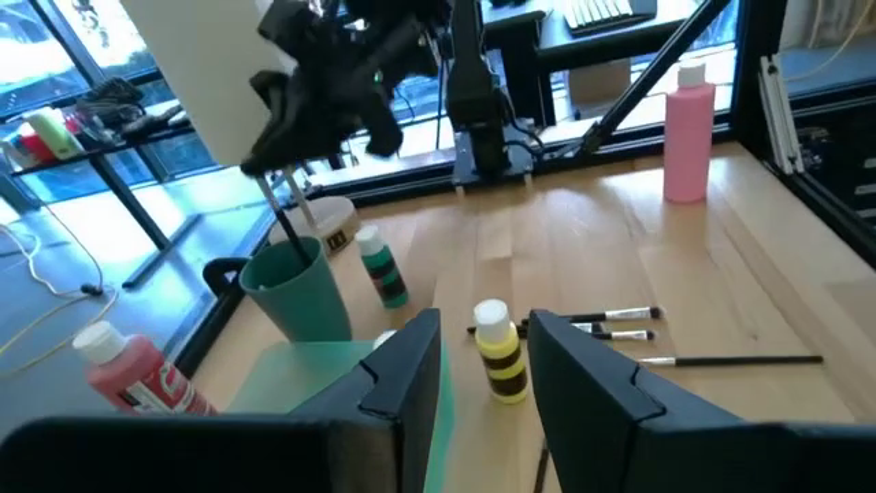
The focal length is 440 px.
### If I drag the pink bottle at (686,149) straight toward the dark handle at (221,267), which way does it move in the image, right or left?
left

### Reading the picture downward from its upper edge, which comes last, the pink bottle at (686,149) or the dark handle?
the dark handle

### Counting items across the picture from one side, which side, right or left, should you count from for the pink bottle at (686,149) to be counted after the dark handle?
left

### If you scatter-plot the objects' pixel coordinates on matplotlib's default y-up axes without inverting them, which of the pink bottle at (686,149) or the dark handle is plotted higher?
the dark handle

